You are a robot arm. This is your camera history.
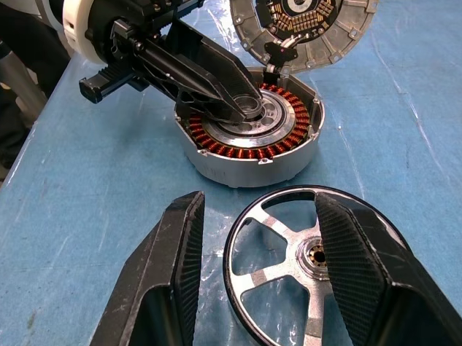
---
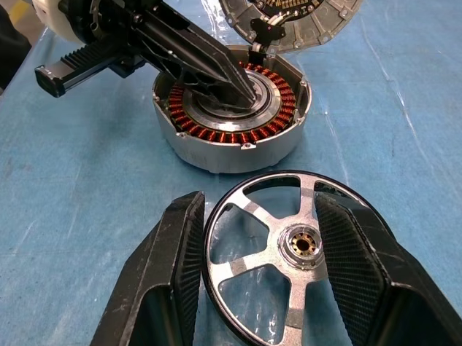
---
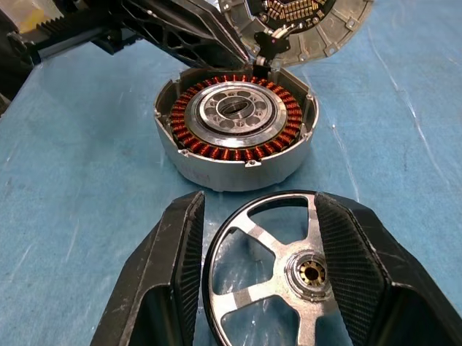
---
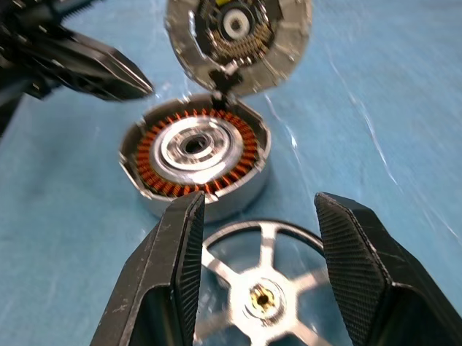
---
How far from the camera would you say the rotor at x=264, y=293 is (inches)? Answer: 4.8 inches.
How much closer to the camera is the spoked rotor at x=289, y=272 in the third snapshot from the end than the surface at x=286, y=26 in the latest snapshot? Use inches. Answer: 2.4 inches.
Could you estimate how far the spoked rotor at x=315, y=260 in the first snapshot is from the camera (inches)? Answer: 4.9 inches.
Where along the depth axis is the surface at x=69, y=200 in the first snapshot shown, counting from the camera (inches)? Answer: 6.8 inches.
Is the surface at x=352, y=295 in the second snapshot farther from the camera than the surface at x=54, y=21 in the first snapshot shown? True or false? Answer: False.
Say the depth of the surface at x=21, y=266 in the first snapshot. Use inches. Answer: 5.8 inches.
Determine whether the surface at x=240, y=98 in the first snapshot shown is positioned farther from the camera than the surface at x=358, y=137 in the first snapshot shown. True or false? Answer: False.
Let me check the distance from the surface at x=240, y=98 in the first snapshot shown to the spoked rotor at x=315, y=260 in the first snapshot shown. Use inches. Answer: 4.2 inches.
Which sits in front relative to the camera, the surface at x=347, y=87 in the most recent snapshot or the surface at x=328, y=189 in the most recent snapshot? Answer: The surface at x=328, y=189 in the most recent snapshot.
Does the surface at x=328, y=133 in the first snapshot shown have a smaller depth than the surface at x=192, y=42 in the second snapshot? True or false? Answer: False.
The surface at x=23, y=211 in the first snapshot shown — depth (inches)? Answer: 6.7 inches.
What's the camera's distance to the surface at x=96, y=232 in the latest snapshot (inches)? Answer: 6.7 inches.
